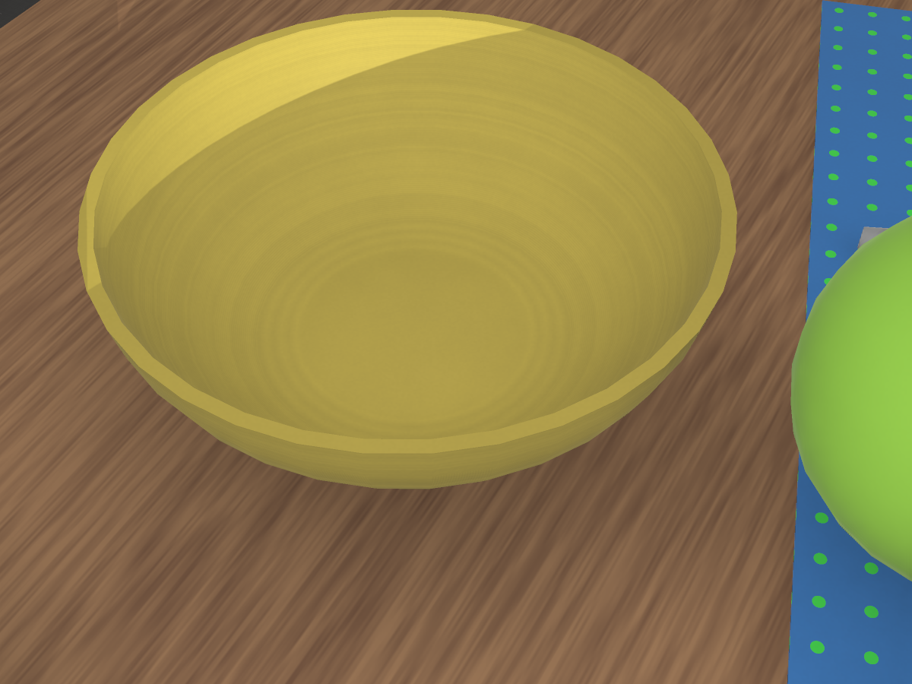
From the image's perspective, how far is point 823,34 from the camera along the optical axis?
0.36 metres

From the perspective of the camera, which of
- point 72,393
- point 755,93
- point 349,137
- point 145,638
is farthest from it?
point 755,93

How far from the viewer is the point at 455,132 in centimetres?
30.1

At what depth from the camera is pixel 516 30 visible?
0.29 m

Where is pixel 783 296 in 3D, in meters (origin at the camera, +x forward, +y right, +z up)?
(0.290, 0.077, 0.011)

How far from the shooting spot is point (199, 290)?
0.891 feet

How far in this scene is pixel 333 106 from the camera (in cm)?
29.7

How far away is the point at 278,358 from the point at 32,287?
2.65 inches

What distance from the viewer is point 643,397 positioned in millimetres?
223

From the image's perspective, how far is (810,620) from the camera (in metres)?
0.23

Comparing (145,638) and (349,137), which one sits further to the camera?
(349,137)

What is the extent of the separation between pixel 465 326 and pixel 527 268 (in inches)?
0.92

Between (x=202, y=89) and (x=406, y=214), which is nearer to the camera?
(x=202, y=89)

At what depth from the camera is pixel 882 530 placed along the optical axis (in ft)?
0.69

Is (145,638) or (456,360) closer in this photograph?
(145,638)

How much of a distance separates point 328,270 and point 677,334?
3.91 inches

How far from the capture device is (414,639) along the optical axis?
9.08 inches

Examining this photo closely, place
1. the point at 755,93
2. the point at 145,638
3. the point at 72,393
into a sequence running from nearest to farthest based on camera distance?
the point at 145,638 → the point at 72,393 → the point at 755,93

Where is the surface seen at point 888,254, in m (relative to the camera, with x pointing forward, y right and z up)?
(0.214, 0.075, 0.015)

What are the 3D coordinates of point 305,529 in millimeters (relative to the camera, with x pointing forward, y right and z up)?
(247, -30, -38)

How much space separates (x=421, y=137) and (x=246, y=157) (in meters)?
0.04

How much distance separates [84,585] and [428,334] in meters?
0.09

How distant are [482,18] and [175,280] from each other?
0.310 ft
